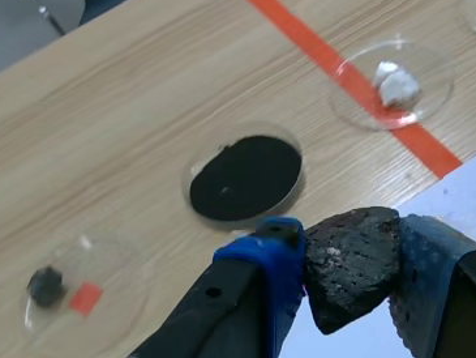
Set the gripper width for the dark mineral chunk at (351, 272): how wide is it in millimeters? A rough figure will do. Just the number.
22
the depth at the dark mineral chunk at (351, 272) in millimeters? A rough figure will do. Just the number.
118
